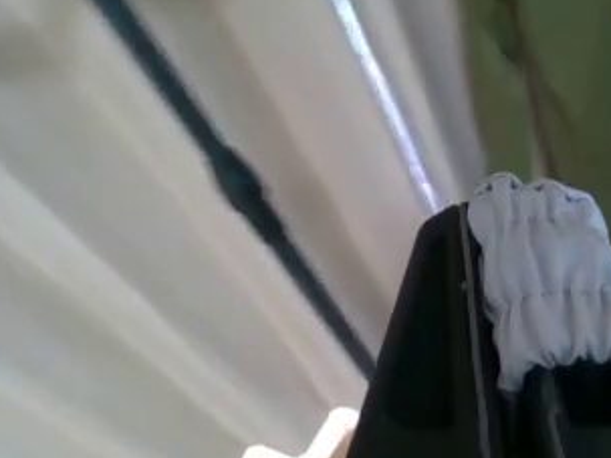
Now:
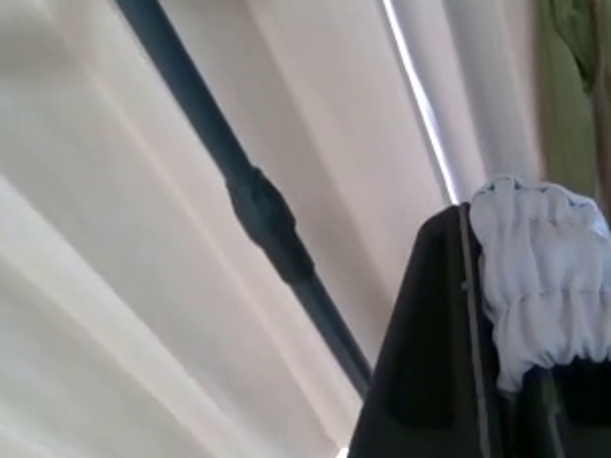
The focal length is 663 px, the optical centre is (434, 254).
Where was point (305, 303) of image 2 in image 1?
[285, 266]
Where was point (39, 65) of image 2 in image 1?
[30, 68]
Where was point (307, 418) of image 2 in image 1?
[300, 381]
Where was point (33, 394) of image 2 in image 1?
[45, 370]
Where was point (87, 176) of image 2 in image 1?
[81, 166]
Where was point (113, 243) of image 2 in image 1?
[109, 225]
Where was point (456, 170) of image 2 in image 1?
[416, 138]
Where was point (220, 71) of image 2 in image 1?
[193, 63]
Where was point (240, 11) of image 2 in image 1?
[207, 6]
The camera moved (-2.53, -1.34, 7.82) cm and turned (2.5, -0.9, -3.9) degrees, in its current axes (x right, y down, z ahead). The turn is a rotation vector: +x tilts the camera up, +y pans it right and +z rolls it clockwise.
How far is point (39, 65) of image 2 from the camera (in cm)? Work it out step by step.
Match in image 1: (30, 68)
Lens distortion: small
Without the rotation = (30, 68) rotated by (-2.5, 0.9, 3.9) degrees = (61, 74)
Parallax in x = 61 - 39 = 22 px
Pixels from centre = 61 - 434 = -373 px
Depth = (focal length · move right - pixels from centre · move ahead) / parallax = (663 · (-2.53) - (-373) · 7.82) / 22 = (-1677.39 - (-2916.86)) / 22 = 1239.47 / 22 = 56.3 cm
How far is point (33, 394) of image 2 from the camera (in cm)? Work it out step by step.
Match in image 1: (45, 370)
Lens distortion: small
Without the rotation = (45, 370) rotated by (-2.5, 0.9, 3.9) degrees = (48, 372)
Parallax in y = 372 - 394 = -22 px
Pixels from centre = 372 - 254 = 118 px
Depth = (focal length · move down - pixels from centre · move ahead) / parallax = (663 · (-1.34) - 118 · 7.82) / (-22) = (-888.42 - 922.76) / (-22) = -1811.18 / (-22) = 82.3 cm
